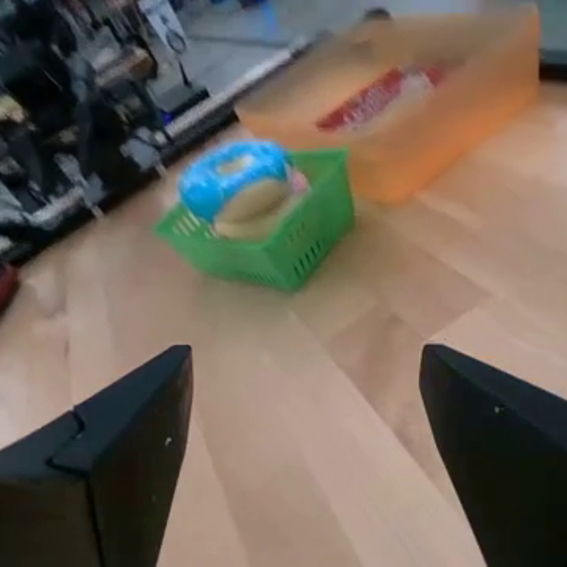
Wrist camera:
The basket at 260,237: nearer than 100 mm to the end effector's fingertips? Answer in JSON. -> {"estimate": false}
